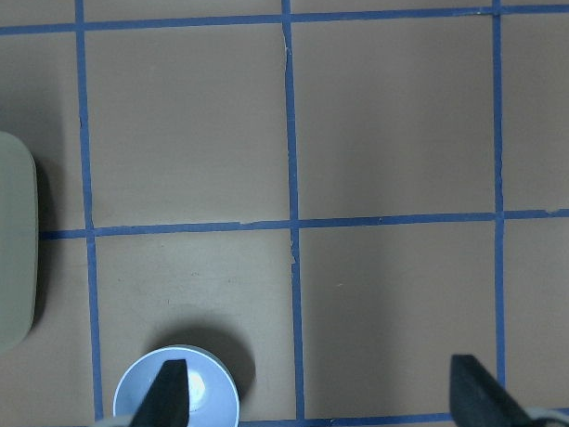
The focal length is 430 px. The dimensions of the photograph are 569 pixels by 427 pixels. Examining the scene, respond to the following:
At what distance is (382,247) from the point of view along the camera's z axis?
51.4 centimetres

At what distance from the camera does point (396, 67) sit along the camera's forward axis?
0.491 meters

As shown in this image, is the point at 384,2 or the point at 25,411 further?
the point at 25,411

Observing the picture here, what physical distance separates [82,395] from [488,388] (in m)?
0.548

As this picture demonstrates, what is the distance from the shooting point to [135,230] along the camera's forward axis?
0.514 meters

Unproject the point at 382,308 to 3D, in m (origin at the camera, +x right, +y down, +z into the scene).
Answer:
(0.118, 0.114, 0.522)

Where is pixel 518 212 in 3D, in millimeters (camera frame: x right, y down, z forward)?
(275, -2, 507)

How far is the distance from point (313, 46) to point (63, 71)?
286mm

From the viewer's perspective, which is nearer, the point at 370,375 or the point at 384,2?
the point at 384,2

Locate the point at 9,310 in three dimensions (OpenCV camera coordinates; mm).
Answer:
(-287, 102, 456)

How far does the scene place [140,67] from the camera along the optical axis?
0.495 m

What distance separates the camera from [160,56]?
493mm

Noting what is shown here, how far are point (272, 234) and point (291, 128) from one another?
12.6 cm

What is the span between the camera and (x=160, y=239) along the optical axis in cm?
51.6

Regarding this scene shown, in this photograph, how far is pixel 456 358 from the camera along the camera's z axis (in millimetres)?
137

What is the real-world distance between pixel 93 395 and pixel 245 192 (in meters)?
0.315

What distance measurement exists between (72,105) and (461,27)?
1.482 feet

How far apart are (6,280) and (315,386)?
0.363 meters

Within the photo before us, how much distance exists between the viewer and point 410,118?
1.632 feet

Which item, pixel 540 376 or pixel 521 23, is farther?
pixel 540 376

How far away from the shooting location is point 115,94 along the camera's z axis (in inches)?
19.61
